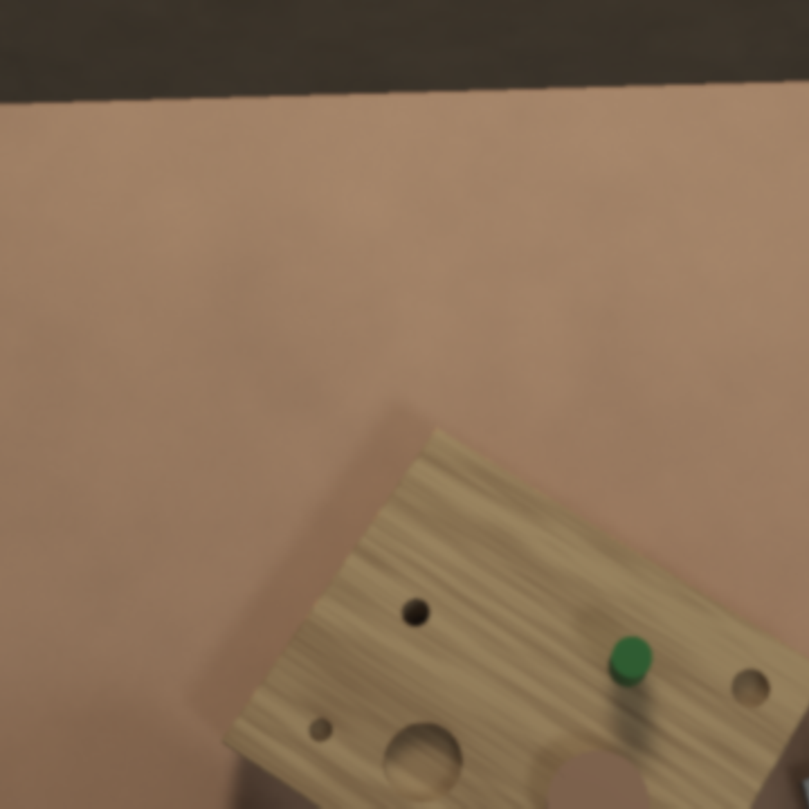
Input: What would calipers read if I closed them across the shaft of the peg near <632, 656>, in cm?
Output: 0.9 centimeters.
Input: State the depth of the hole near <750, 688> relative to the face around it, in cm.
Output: 0.4 centimeters.
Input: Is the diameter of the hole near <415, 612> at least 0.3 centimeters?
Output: Yes.
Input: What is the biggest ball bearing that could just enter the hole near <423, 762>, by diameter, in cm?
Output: 1.7 centimeters.
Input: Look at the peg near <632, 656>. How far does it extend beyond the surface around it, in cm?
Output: 1.5 centimeters.
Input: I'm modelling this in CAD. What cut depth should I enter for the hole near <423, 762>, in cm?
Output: 0.4 centimeters.
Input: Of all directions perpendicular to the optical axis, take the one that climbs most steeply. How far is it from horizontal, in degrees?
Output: 19°.
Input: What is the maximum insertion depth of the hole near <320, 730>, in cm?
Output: 0.3 centimeters.
